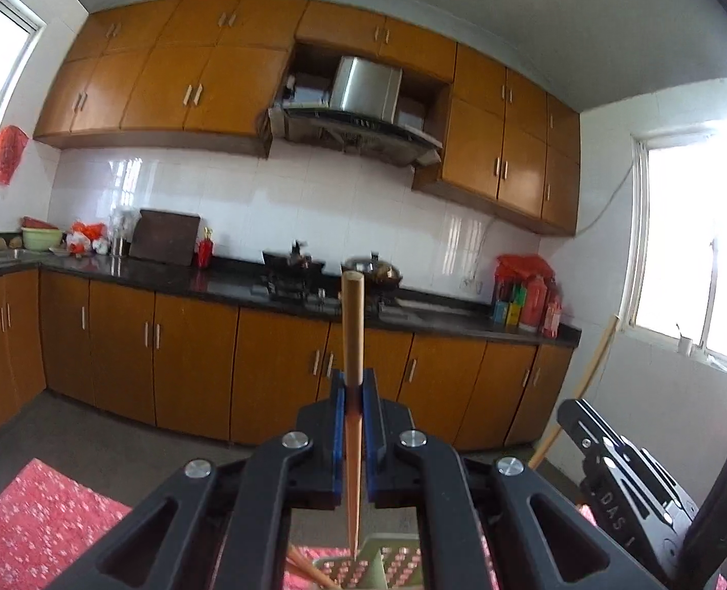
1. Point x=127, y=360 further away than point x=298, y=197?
no
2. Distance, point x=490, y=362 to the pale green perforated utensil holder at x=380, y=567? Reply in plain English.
The direct distance between point x=490, y=362 and the pale green perforated utensil holder at x=380, y=567 works out to 1.40 m.
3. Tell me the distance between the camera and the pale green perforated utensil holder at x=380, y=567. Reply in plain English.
Along the camera's viewing axis, the pale green perforated utensil holder at x=380, y=567 is 0.21 m out.
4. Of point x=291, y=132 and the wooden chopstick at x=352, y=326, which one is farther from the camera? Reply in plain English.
Depth comparison of the wooden chopstick at x=352, y=326 and point x=291, y=132: the farther is point x=291, y=132.
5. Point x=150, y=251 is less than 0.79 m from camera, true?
no
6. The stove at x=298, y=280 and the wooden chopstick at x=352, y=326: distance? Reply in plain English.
The stove at x=298, y=280 and the wooden chopstick at x=352, y=326 sit about 1.36 m from each other.
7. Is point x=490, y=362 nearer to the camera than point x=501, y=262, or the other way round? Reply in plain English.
In the comparison between point x=501, y=262 and point x=490, y=362, the closer to the camera is point x=490, y=362.
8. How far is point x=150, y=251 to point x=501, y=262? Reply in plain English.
Point x=150, y=251 and point x=501, y=262 are 2.15 m apart.
